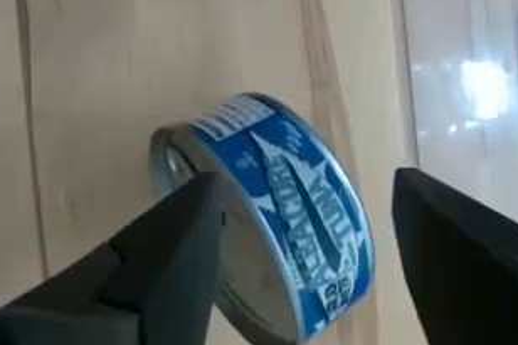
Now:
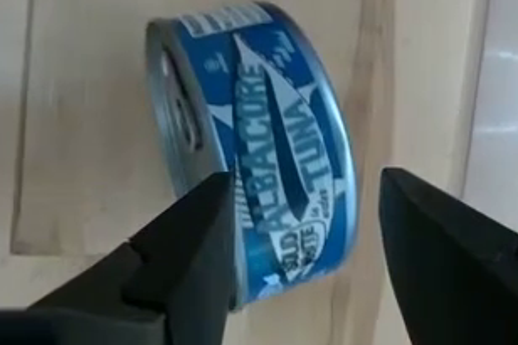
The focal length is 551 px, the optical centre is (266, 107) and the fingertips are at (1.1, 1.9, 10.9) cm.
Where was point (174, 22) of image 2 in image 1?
[188, 128]
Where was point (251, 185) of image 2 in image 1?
[298, 255]
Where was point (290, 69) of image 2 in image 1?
[303, 153]
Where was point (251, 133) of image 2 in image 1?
[289, 213]
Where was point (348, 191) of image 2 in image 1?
[366, 237]
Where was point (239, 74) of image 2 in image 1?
[267, 166]
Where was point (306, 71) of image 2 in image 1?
[316, 151]
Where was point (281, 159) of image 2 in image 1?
[315, 227]
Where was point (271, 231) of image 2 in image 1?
[318, 286]
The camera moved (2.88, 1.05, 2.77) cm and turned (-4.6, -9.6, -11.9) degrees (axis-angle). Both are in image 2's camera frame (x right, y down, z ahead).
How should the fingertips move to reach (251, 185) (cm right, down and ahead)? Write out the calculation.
Match in image 1: (298, 255)
Lens distortion: small
With the camera's turn undone = (298, 255) rotated by (4.6, 9.6, 11.9) degrees = (363, 224)
Disparity in x = 363 - 251 = 112 px
Pixels from centre = 363 - 266 = 97 px
Depth = (focal length * move right - pixels from centre * move ahead) / disparity = (551 * 2.88 - 97 * 2.77) / 112 = (1586.88 - 268.69) / 112 = 1318.19 / 112 = 11.8 cm
Right of the camera = (x - centre x) * depth / focal length = (251 - 266) * 11.8 / 551 = -0.3 cm
Down from the camera = (y - centre y) * depth / focal length = (185 - 107) * 11.8 / 551 = 1.7 cm
Offset = (right, down, depth) - fingertips = (-0.3, 1.7, 11.8) - (1.1, 1.9, 10.9) = (-1.4, -0.2, 0.9) cm
Between the fingers? maybe
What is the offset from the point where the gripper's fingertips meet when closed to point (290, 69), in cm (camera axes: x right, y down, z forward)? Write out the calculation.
Match in image 1: (303, 153)
Lens distortion: small
With the camera's turn undone = (303, 153) rotated by (4.6, 9.6, 11.9) degrees = (391, 126)
Disparity in x = 391 - 290 = 101 px
Pixels from centre = 391 - 266 = 125 px
Depth = (focal length * move right - pixels from centre * move ahead) / disparity = (551 * 2.88 - 125 * 2.77) / 101 = (1586.88 - 346.25) / 101 = 1240.63 / 101 = 12.3 cm
Right of the camera = (x - centre x) * depth / focal length = (290 - 266) * 12.3 / 551 = 0.5 cm
Down from the camera = (y - centre y) * depth / focal length = (69 - 107) * 12.3 / 551 = -0.8 cm
Offset = (right, down, depth) - fingertips = (0.5, -0.8, 12.3) - (1.1, 1.9, 10.9) = (-0.6, -2.7, 1.4) cm
Between the fingers? no
